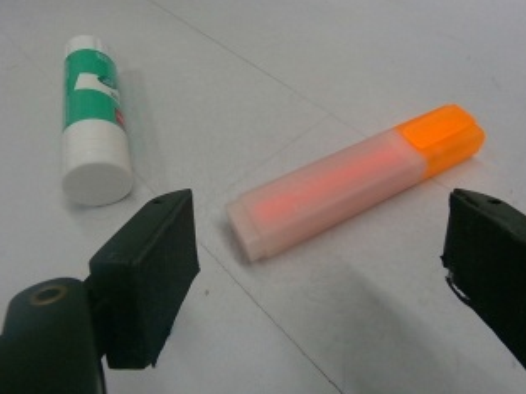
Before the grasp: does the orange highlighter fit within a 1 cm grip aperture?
no

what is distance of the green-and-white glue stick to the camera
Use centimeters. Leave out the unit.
15.1

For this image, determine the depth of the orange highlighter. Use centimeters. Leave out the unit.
14.4

